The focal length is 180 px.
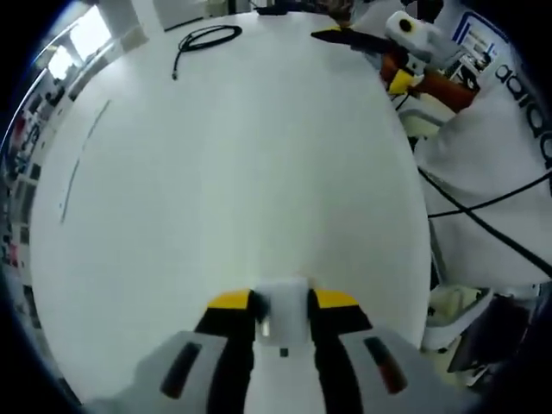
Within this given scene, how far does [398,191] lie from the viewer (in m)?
0.16

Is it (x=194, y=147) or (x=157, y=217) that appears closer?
(x=157, y=217)

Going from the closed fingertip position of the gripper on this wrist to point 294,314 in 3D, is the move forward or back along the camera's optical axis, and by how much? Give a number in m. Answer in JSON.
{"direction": "back", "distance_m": 0.031}

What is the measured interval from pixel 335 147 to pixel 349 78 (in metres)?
0.15

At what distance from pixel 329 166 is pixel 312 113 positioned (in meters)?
0.07

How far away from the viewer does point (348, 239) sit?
0.15 meters

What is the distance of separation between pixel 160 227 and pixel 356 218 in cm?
18.9

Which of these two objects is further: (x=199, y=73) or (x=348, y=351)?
(x=199, y=73)

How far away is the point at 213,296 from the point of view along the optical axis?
0.449 ft

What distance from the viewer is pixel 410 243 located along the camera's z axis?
148mm

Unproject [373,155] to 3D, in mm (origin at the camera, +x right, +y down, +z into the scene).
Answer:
(103, -55, 174)

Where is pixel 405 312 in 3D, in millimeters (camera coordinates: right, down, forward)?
(130, 109, 128)

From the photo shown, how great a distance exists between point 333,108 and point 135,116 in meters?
0.30

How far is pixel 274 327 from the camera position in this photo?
94 millimetres

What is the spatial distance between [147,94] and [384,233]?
0.41 meters

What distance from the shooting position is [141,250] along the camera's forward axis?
0.475 feet

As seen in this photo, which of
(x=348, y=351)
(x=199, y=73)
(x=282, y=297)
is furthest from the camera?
(x=199, y=73)

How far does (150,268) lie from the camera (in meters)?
0.14

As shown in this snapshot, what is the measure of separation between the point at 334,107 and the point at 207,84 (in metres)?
0.18

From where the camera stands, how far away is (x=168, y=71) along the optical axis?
0.23m

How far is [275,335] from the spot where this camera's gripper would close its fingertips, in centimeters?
4.4

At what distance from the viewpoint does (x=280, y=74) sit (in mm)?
211

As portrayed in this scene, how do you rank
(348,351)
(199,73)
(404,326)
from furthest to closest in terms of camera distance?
1. (199,73)
2. (404,326)
3. (348,351)

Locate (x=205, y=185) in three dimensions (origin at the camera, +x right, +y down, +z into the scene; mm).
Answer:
(-71, -19, 163)

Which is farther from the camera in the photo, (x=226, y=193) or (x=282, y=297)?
(x=226, y=193)

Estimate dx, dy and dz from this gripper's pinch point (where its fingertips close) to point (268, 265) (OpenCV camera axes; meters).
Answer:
(-0.006, -0.002, 0.020)

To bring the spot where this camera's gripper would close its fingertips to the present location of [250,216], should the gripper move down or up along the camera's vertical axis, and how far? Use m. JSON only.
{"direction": "up", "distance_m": 0.041}
